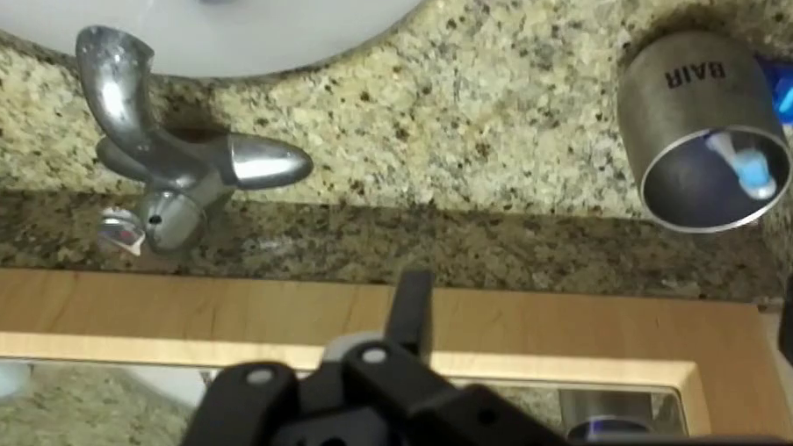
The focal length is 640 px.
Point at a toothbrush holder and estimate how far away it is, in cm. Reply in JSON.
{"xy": [689, 111], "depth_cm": 33.0}
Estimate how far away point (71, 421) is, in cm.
85.5
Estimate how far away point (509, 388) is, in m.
0.44
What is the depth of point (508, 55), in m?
0.42
